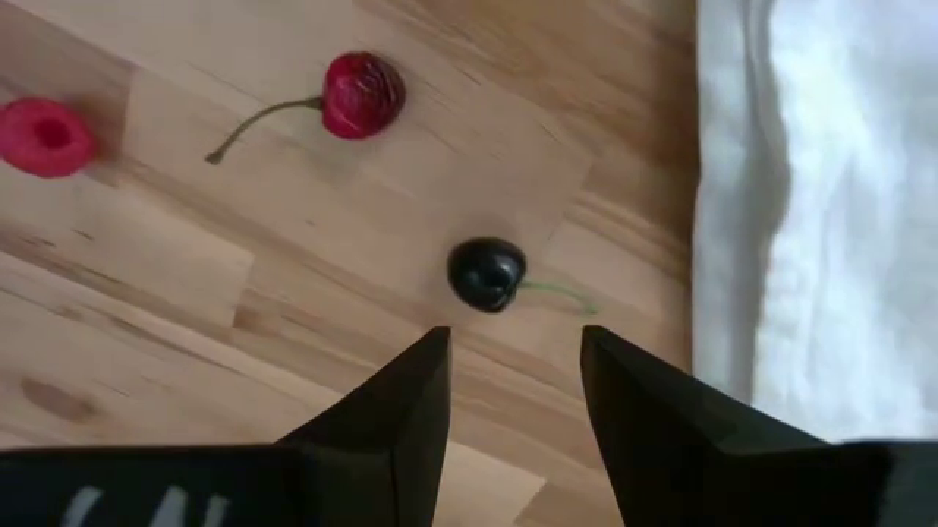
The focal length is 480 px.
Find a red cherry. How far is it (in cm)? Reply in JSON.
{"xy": [361, 92], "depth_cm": 12.7}
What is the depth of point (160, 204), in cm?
16.1
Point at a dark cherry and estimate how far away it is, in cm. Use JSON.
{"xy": [487, 274], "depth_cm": 14.5}
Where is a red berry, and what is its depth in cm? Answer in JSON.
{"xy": [47, 138], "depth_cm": 13.6}
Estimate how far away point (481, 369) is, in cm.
18.4
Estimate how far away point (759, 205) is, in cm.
13.4
